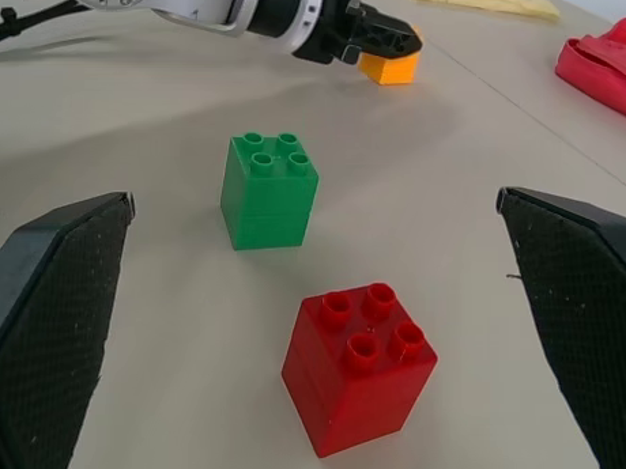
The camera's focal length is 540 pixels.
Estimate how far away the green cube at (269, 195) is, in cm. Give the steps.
Real size ≈ 4.7 cm
Edges: (269, 137), (269, 246)
Apparent size = 246 - 137 = 109 px
Depth = focal length · real size / apparent size = 540 · 4.7 / 109 = 23.3 cm
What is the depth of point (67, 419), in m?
0.07
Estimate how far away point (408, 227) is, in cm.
26.7
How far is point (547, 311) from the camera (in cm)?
8.7
